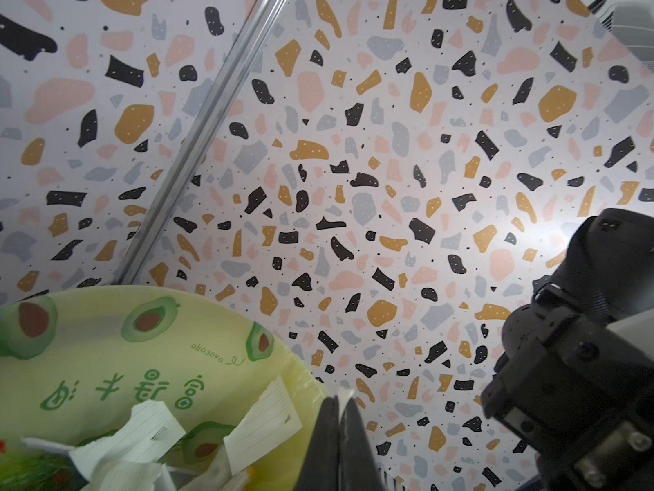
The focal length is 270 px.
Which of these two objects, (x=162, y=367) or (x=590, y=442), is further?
(x=162, y=367)

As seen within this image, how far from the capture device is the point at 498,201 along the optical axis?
0.515 m

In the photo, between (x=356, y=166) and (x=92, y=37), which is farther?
(x=356, y=166)

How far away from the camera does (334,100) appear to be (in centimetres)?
51.1

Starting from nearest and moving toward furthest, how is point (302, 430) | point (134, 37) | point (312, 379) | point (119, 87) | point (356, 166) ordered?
1. point (302, 430)
2. point (312, 379)
3. point (134, 37)
4. point (119, 87)
5. point (356, 166)

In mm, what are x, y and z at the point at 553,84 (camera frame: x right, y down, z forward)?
(401, -267, 475)

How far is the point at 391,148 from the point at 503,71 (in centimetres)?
22.5

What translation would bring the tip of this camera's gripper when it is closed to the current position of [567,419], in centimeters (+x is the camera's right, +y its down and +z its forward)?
(10.0, 1.7, 1.9)

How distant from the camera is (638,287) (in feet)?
0.494

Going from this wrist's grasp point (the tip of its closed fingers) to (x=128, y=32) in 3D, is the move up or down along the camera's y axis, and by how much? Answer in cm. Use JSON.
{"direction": "up", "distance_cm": 28.6}

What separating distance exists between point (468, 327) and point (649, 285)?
45.0cm

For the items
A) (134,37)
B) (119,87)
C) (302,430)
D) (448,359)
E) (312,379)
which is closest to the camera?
(302,430)

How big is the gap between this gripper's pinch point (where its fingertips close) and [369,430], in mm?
644

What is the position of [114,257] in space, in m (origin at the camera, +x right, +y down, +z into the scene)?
(-0.427, 0.025, 0.580)

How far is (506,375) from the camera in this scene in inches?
5.03

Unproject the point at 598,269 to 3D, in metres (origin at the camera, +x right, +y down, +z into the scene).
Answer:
(0.174, 0.014, 0.166)

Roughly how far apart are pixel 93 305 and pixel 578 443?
0.936 ft

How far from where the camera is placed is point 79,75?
33.1 centimetres

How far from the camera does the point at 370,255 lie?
0.559m

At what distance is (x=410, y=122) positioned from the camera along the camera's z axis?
507 millimetres

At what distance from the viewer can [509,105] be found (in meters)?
0.487

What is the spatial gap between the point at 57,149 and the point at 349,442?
0.472 meters

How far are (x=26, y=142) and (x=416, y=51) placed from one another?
1.824 feet

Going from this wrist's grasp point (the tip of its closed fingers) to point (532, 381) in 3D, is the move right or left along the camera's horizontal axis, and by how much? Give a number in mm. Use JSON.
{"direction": "right", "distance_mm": 87}

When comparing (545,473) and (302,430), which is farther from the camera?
(302,430)

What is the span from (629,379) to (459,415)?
2.022 feet

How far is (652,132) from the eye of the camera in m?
0.465
